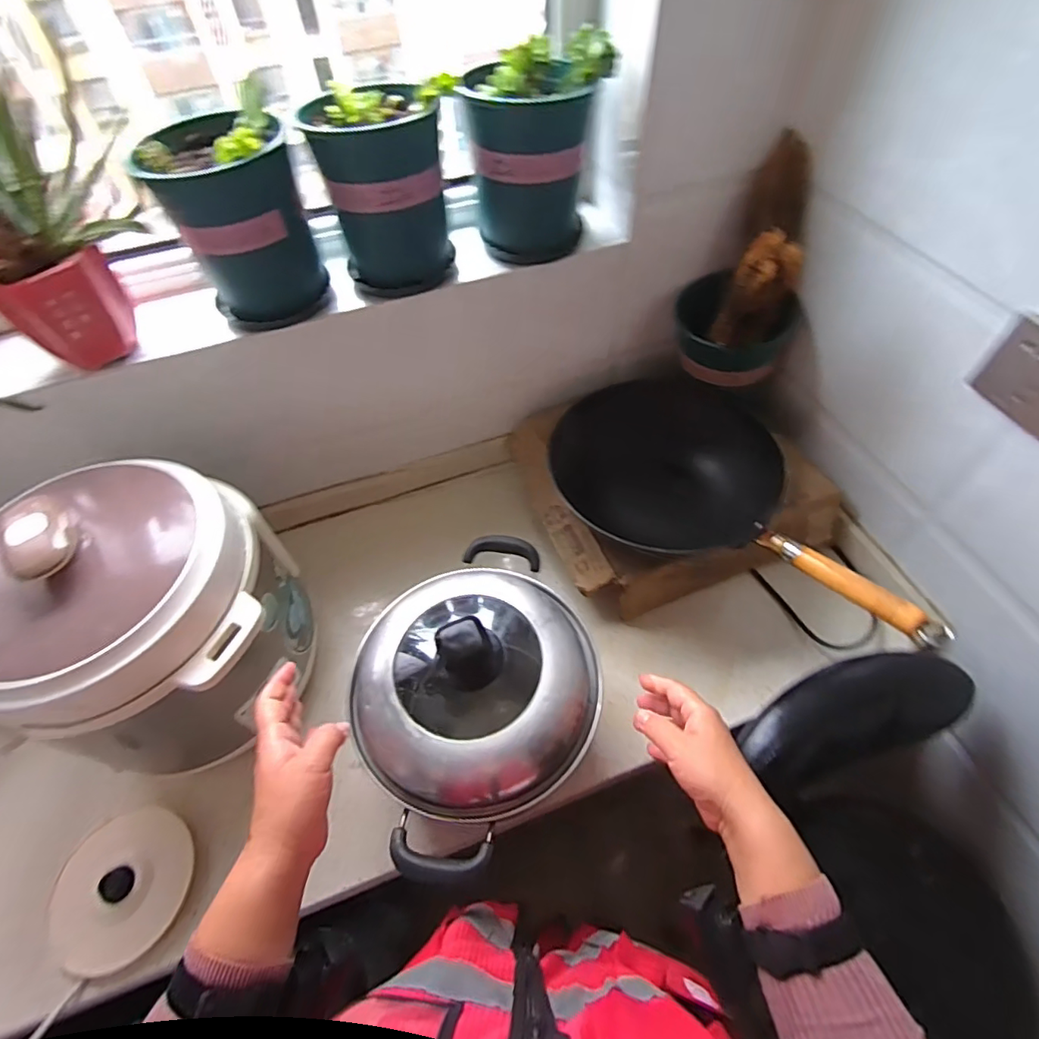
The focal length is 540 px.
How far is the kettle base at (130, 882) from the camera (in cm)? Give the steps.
Edges: (53, 956), (186, 824)
Real size ~ 21.5 cm
Apparent size = sqrt((186 - 53)**2 + (956 - 824)**2) = 187 px
Depth = focal length * real size / apparent size = 540 * 21.5 / 187 = 62.1 cm
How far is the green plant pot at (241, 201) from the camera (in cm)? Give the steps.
Edges: (190, 118), (308, 318)
Real size ~ 26.9 cm
Apparent size = sqrt((308 - 190)**2 + (318 - 118)**2) = 232 px
Depth = focal length * real size / apparent size = 540 * 26.9 / 232 = 62.6 cm
